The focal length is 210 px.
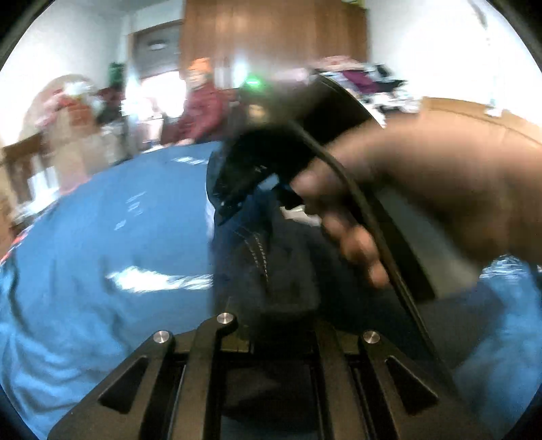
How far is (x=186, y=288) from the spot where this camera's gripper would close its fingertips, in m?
0.141

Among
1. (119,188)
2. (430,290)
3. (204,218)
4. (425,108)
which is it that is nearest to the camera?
(430,290)

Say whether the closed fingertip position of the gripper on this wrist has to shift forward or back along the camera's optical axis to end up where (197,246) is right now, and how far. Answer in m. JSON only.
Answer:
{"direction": "forward", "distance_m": 0.165}

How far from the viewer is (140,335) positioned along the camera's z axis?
0.158 meters

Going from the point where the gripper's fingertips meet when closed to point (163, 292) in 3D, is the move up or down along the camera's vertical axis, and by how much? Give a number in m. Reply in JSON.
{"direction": "down", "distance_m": 0.044}

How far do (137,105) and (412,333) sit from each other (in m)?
2.506

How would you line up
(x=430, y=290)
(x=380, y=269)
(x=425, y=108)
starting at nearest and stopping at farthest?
1. (x=430, y=290)
2. (x=380, y=269)
3. (x=425, y=108)

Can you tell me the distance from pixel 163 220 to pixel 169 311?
0.204m

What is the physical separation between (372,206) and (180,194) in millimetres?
430

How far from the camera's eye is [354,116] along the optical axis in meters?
0.094

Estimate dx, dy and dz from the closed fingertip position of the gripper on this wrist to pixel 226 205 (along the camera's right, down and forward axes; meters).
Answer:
(-0.030, -0.049, 0.012)

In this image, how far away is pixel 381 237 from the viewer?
0.325 ft

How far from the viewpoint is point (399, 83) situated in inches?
47.13

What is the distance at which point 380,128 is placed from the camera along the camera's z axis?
0.263 ft

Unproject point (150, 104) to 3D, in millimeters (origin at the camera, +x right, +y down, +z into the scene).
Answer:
(-1227, -1252, 1624)

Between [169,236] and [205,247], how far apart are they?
0.240 feet

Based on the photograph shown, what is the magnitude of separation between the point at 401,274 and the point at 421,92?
1.825 metres

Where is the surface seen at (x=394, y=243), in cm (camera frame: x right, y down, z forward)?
(6.5, 0.9, 9.4)

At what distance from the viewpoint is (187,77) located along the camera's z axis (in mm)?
1210

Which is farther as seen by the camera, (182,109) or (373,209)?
(182,109)

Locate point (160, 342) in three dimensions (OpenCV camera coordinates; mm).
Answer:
(-43, 47, 65)

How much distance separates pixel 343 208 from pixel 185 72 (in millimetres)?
2143

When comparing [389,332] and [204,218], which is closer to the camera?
[389,332]

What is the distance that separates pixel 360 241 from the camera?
111 mm

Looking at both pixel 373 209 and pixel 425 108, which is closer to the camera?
pixel 373 209

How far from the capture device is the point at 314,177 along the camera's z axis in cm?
10.8

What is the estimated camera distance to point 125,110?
1486 mm
